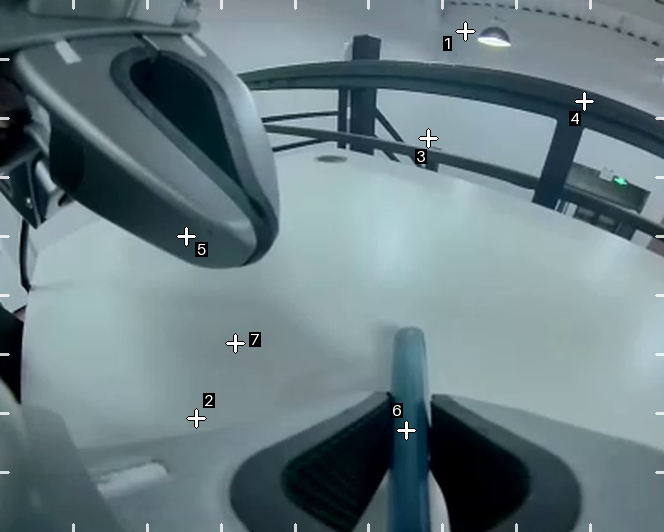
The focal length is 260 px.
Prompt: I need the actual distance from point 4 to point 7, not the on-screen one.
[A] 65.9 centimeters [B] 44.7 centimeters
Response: A

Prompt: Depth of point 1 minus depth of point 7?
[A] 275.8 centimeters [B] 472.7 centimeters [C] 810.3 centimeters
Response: A

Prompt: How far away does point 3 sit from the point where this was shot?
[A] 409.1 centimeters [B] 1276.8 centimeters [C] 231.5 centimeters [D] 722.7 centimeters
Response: A

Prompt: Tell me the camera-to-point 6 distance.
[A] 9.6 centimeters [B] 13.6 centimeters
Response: A

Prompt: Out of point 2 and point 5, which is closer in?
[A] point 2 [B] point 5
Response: B

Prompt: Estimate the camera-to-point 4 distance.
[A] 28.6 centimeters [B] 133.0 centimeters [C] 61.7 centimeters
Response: A

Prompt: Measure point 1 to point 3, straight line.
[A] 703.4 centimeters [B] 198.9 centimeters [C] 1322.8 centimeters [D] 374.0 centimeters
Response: B

